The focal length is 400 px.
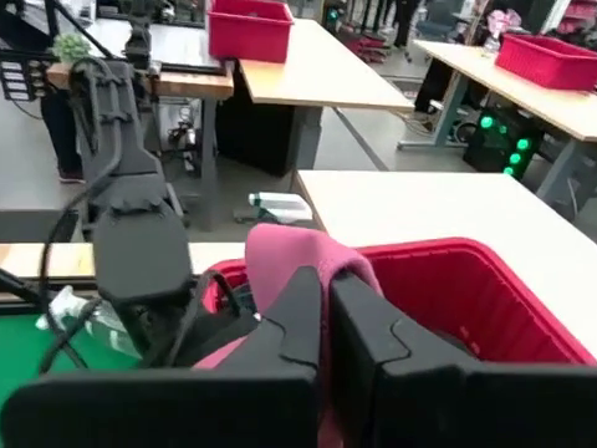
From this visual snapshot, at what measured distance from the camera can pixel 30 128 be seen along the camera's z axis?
2.975m

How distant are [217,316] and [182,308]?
0.107 ft

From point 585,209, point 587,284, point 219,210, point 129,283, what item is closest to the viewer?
point 129,283

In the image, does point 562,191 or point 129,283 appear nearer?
point 129,283

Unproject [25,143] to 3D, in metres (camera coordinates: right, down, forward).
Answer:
(-1.966, -0.578, 2.771)

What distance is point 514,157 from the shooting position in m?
3.337

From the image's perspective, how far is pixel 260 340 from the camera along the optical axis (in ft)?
0.213

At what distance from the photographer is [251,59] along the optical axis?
7.063 ft

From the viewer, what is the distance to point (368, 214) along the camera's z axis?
3.426ft

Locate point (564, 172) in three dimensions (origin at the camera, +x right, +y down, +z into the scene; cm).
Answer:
(182.0, -35.4, 284.8)

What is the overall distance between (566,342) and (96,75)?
625 millimetres

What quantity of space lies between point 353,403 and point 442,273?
622 mm

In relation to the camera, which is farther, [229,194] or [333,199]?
[229,194]

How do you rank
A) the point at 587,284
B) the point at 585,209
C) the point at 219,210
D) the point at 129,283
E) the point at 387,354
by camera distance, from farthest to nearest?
the point at 585,209 > the point at 219,210 > the point at 587,284 > the point at 129,283 > the point at 387,354

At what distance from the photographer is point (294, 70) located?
2.133 m

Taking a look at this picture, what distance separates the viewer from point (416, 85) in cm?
449.9

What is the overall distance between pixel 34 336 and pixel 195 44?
6.683ft

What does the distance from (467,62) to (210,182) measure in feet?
7.202

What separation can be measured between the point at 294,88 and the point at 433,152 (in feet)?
7.282

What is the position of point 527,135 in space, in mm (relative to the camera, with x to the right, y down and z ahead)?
(1788, -694, 3226)

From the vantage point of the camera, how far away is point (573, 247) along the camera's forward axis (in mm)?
1059

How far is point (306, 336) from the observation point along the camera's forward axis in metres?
0.067

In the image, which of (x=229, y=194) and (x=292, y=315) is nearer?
(x=292, y=315)
